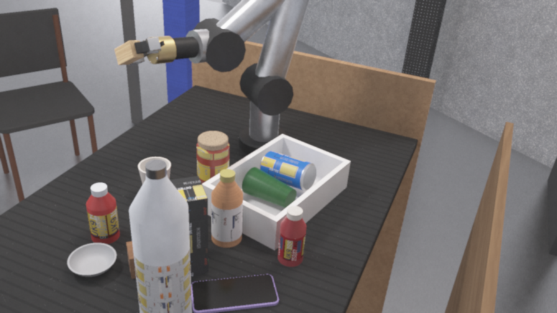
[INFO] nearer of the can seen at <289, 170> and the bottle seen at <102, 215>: The bottle
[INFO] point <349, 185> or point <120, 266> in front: Point <120, 266>
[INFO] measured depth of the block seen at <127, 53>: 44.3 in
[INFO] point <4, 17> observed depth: 98.8 in
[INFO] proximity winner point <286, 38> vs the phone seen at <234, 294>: The phone seen at <234, 294>
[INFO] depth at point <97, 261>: 40.1 in
